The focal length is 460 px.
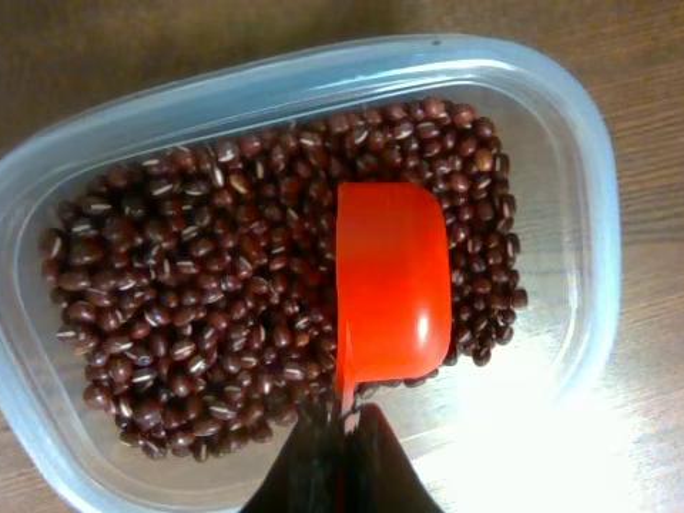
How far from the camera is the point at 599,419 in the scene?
0.234m

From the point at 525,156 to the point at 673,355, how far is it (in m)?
0.136

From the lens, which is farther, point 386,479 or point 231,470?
point 231,470

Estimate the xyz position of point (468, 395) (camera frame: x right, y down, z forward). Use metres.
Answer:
(0.060, 0.066, 0.218)

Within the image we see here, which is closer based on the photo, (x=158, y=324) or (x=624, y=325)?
(x=158, y=324)

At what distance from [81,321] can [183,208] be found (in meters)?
0.040

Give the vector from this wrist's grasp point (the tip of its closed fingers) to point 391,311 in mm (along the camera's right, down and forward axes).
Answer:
(9, -22, 8)

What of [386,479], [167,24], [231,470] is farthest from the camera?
[231,470]

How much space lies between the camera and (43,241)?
0.116 m

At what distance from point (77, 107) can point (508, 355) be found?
203 mm

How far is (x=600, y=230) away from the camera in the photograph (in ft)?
0.643

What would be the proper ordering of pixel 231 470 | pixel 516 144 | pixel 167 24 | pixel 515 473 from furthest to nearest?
pixel 515 473
pixel 231 470
pixel 516 144
pixel 167 24

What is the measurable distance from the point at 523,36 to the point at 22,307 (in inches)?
7.29

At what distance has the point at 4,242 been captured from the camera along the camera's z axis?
10.5 centimetres

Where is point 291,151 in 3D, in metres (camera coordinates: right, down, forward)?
(-0.013, -0.027, 0.121)

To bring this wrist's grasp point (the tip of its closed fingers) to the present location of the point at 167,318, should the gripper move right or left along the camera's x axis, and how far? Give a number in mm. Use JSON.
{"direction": "left", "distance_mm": 48}

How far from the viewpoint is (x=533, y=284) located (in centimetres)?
20.5

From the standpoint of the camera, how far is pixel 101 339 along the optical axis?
12.4 cm

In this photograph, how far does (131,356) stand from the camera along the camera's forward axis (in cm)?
12.5

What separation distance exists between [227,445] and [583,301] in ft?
0.545

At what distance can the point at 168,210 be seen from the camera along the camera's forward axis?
0.391 ft

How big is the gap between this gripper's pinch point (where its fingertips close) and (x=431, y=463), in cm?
15.5

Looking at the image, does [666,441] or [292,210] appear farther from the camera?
[666,441]

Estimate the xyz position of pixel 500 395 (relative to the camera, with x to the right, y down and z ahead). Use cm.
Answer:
(7.7, 6.7, 22.1)

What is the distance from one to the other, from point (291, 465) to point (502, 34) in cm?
17.0

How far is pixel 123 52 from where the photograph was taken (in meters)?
0.159

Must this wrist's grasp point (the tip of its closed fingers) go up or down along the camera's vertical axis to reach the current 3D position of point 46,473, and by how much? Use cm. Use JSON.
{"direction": "down", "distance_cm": 2.0}
